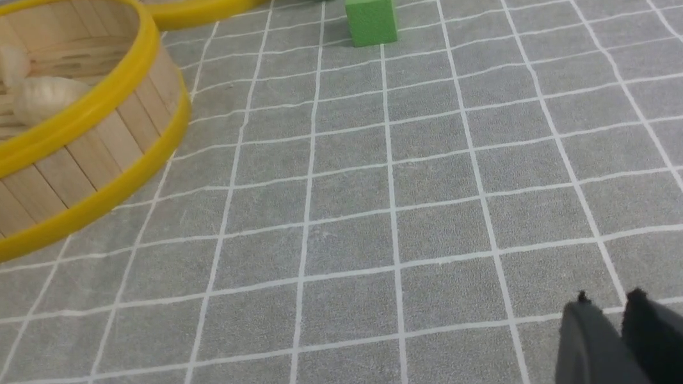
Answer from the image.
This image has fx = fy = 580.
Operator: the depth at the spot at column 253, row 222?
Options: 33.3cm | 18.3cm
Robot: 33.3cm
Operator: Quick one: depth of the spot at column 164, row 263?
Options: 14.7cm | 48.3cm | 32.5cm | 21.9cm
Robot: 32.5cm
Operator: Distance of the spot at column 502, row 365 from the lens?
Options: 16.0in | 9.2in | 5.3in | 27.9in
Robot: 9.2in
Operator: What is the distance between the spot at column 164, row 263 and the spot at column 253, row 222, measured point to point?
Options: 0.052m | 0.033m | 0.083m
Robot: 0.052m
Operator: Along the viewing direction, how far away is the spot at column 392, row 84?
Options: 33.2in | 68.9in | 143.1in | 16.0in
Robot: 16.0in
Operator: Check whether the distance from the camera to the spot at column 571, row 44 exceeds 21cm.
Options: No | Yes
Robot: Yes
